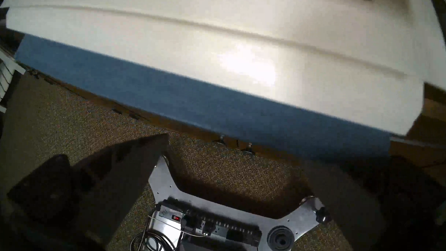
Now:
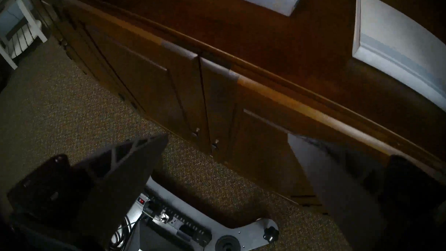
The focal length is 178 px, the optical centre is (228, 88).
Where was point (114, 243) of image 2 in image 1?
out of view
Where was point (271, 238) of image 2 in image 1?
[324, 219]
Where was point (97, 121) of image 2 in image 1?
[101, 143]
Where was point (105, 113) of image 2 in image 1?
[106, 131]
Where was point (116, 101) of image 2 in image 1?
[115, 115]
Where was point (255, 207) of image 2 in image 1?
[295, 187]
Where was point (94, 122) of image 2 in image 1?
[98, 144]
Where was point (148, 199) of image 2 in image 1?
[183, 215]
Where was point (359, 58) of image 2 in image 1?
out of view
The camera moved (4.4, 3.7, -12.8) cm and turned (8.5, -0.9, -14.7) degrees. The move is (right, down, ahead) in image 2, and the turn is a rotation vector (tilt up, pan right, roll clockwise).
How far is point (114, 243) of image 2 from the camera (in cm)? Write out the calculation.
In image 1: out of view, so can't triangulate
Estimated depth ≈ 57.9 cm
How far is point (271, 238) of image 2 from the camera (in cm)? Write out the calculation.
In image 1: (324, 219)
Lens distortion: too large to triangulate
Estimated depth ≈ 55.7 cm
